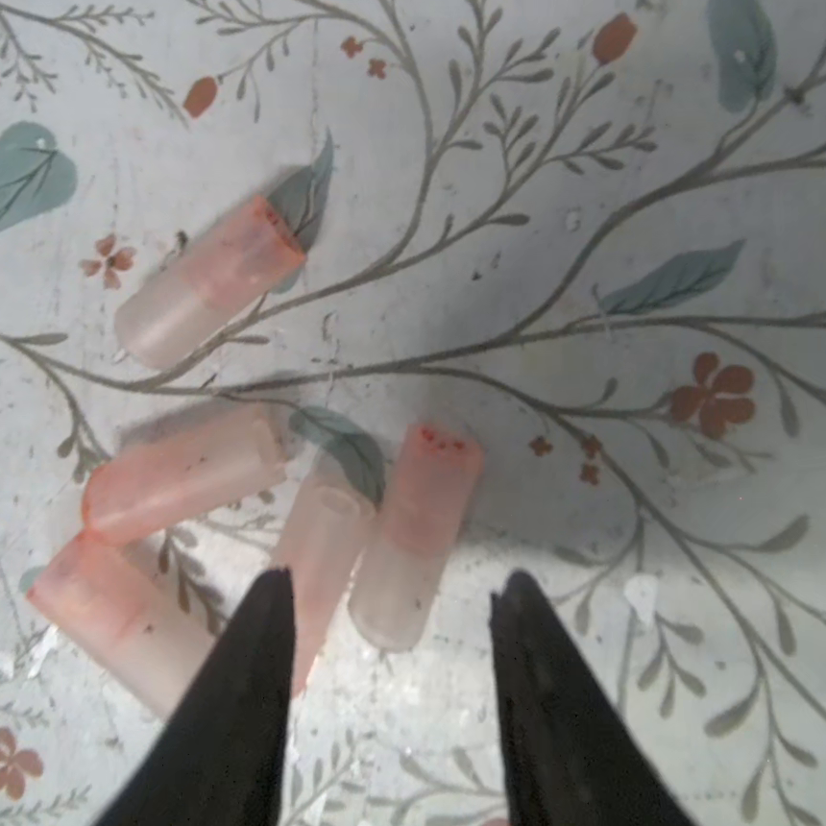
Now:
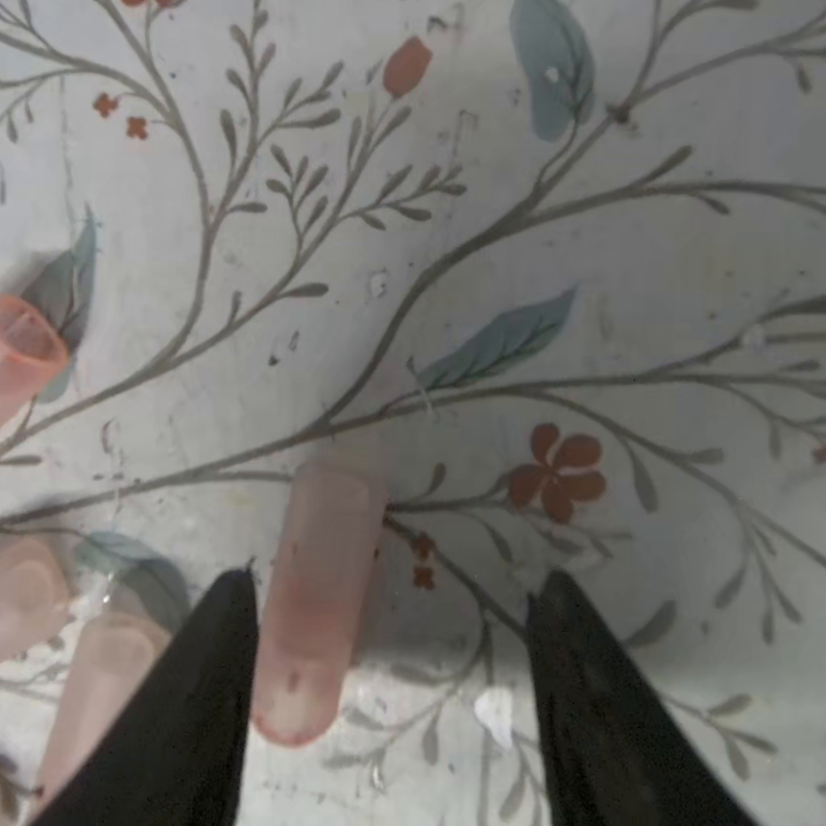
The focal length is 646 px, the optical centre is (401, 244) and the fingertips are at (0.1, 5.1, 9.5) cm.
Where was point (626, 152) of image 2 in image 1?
[799, 128]
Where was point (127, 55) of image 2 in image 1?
[374, 6]
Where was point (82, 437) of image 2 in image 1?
[305, 325]
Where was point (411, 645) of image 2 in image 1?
[574, 531]
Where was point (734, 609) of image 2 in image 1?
out of view
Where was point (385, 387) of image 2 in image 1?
[571, 308]
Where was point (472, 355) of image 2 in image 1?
[648, 288]
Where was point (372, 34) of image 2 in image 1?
[586, 7]
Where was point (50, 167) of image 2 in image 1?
[299, 94]
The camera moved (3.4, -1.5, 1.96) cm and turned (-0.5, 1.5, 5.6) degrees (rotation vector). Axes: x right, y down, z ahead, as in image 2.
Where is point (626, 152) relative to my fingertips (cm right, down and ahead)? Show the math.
Match in image 1: (799, 128)
Lens distortion: small
Corrected for the turn = (799, 128) rotated by (0.5, -1.5, -5.6) degrees = (764, 87)
Disparity in x = 764 - 626 = 138 px
Pixels from centre = 764 - 401 = 363 px
Depth = (focal length × move right - pixels from centre × move ahead) / disparity = (646 × 3.4 - 363 × 1.96) / 138 = (2196.4 - 711.48) / 138 = 1484.92 / 138 = 10.8 cm
Right of the camera = (x - centre x) × depth / focal length = (626 - 401) × 10.8 / 646 = 3.8 cm
Down from the camera = (y - centre y) × depth / focal length = (152 - 244) × 10.8 / 646 = -1.5 cm
From the fingertips = (right, down, depth) - fingertips = (3.8, -1.5, 10.8) - (0.1, 5.1, 9.5) = (3.7, -6.6, 1.3) cm
Would the fingertips close on that exact spot? no
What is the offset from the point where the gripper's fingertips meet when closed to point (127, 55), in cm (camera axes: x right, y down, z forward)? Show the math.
Match in image 1: (374, 6)
Lens distortion: small
Corrected for the turn = (374, 6) rotated by (0.5, -1.5, -5.6) degrees = (333, 4)
Disparity in x = 333 - 127 = 206 px
Pixels from centre = 333 - 401 = -68 px
Depth = (focal length × move right - pixels from centre × move ahead) / disparity = (646 × 3.4 - (-68) × 1.96) / 206 = (2196.4 - (-133.28)) / 206 = 2329.68 / 206 = 11.3 cm
Right of the camera ≈ -4.8 cm
Down from the camera ≈ -3.1 cm
From the fingertips = (right, down, depth) - fingertips = (-4.8, -3.1, 11.3) - (0.1, 5.1, 9.5) = (-4.9, -8.2, 1.8) cm
Would the fingertips close on that exact spot? no
